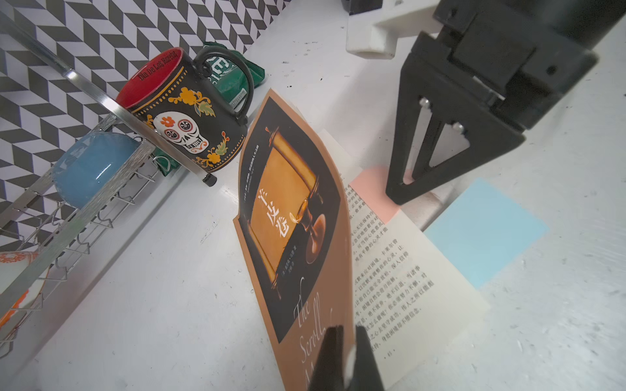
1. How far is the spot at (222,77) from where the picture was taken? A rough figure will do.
roughly 37 cm
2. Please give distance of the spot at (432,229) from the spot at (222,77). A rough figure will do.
roughly 40 cm
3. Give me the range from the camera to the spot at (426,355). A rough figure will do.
roughly 15 cm
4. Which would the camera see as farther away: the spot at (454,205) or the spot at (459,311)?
the spot at (454,205)
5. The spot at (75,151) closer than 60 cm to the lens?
yes
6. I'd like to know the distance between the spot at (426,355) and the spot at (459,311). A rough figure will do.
roughly 4 cm
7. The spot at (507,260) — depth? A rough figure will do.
roughly 15 cm
